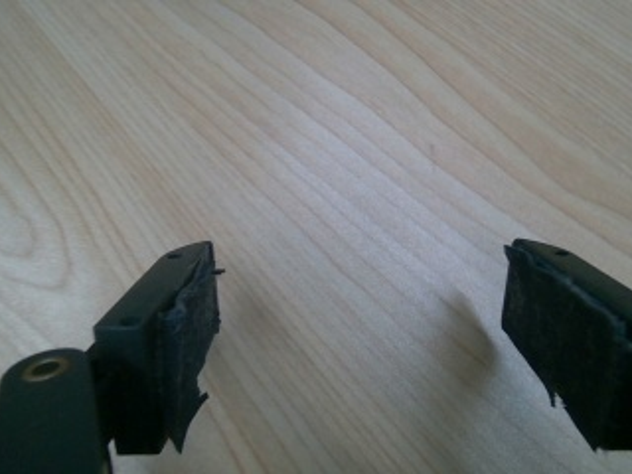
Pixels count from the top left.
Question: What's farther from the viewpoint: the point at 324,232 or the point at 354,50?
Answer: The point at 354,50 lies farther out.

Question: For this photo, is the point at 190,279 or the point at 510,131 closer to the camera?
Answer: It's the point at 190,279.

Question: What's the camera depth reading for the point at 271,103?
Answer: The camera is 0.137 metres from the point at 271,103.

Question: Between the point at 271,103 and the point at 324,232, how far is it?
Answer: About 0.047 metres, straight-line.

Question: What is the distance between the point at 552,194 and the point at 190,279, measured point to point?
Answer: 0.109 metres

Question: Can you tell how far the point at 552,194 is from the camera?
Answer: I'd estimate 0.128 metres.

